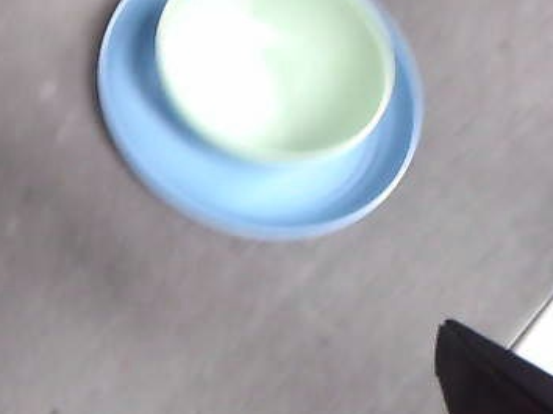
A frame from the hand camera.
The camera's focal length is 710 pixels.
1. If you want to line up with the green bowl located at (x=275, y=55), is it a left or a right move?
Right
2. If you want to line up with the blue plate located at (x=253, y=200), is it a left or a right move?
Right
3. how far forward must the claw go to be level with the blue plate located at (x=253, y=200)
Roughly 0.289 metres
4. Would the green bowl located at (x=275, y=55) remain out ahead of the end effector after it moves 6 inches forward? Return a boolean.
True
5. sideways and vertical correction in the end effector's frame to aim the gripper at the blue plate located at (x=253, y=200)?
0.045 metres to the right and 0.093 metres down
